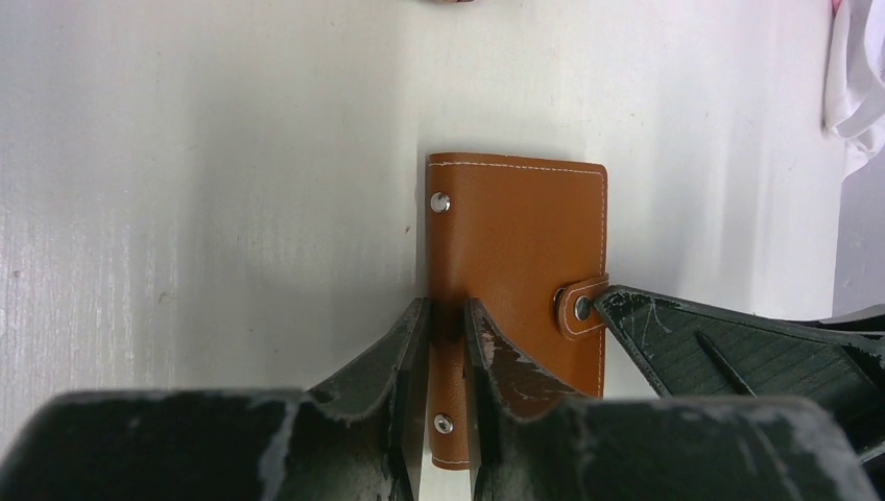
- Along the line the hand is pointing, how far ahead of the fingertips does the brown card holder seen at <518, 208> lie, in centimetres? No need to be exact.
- 3 cm or so.
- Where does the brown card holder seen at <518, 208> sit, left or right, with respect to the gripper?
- Looks like right.
